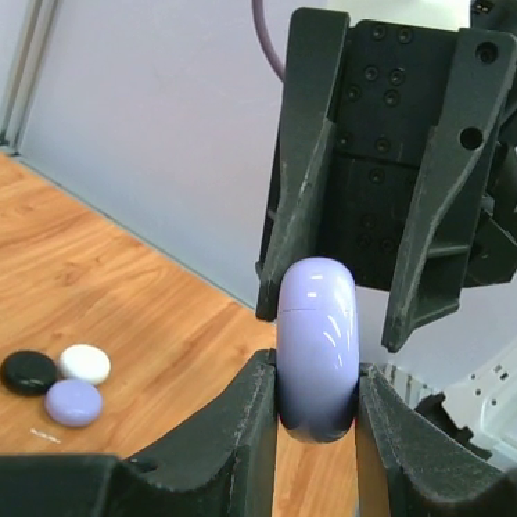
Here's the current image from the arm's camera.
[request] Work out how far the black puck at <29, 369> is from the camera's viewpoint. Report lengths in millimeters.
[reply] 492 mm.
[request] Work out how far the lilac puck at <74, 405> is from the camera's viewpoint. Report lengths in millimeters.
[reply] 485 mm.
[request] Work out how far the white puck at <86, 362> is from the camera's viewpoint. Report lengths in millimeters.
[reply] 531 mm.
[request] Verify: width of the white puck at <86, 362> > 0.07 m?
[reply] No.
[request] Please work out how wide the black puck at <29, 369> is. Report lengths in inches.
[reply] 1.9 in.
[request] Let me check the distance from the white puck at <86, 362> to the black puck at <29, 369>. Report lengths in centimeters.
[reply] 5.3 cm.
